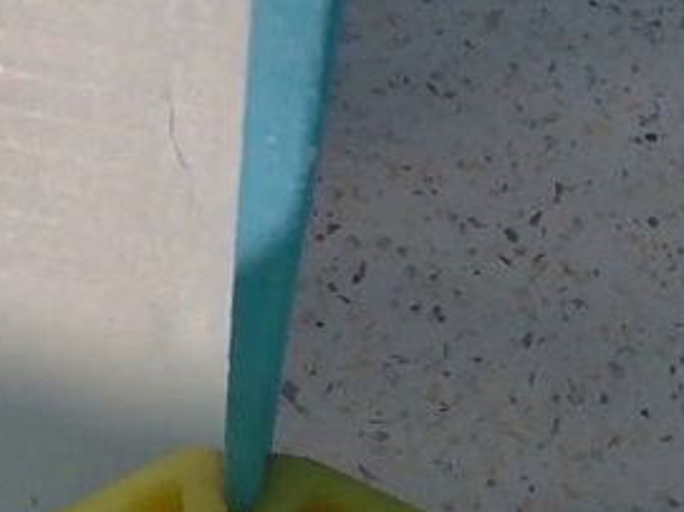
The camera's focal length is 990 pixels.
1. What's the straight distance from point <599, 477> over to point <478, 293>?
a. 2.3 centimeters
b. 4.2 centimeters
b. 4.2 centimeters
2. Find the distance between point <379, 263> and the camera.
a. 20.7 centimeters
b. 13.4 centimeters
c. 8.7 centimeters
a. 20.7 centimeters
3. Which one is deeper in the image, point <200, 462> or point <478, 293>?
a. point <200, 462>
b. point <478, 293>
b. point <478, 293>
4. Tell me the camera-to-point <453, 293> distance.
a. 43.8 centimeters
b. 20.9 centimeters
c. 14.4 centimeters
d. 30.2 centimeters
b. 20.9 centimeters
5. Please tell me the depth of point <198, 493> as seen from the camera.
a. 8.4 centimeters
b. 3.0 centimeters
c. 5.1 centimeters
a. 8.4 centimeters
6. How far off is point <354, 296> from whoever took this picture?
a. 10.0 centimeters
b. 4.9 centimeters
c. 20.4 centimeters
c. 20.4 centimeters
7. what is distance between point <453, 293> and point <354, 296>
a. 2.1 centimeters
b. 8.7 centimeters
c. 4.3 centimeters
a. 2.1 centimeters
